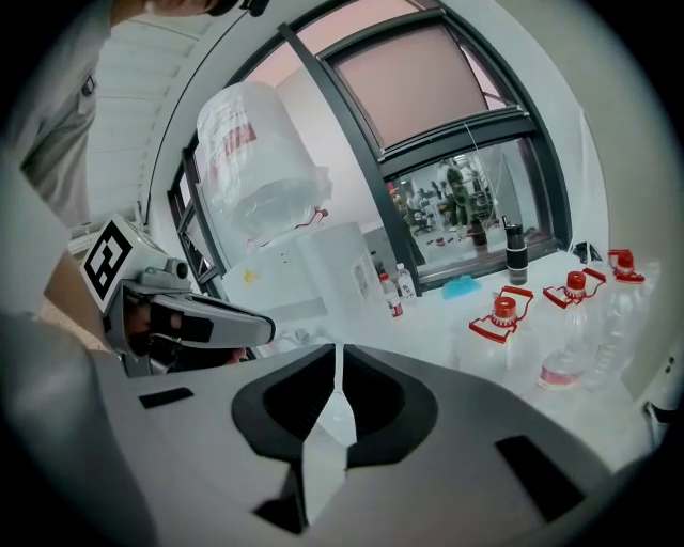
which nearer the dispenser near (312, 267) or the surface at (282, 140):
the dispenser near (312, 267)
the surface at (284, 276) depth (from camera):
25.3 cm
the surface at (273, 166) distance from viewpoint:
28.8 cm
the surface at (332, 234) depth:
28.4 cm
depth reading for the surface at (270, 372):
6.2 cm
the surface at (332, 234)–the dispenser near (312, 267) distance:
8.3 cm
farther one between the surface at (475, 308) and the surface at (466, 352):
the surface at (475, 308)
